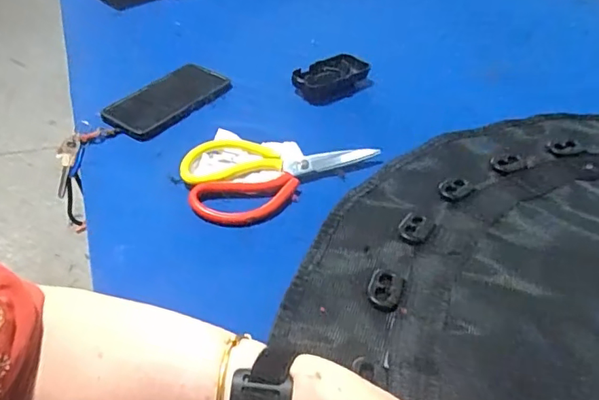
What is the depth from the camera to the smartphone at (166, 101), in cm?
65.6
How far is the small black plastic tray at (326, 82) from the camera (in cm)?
69.3
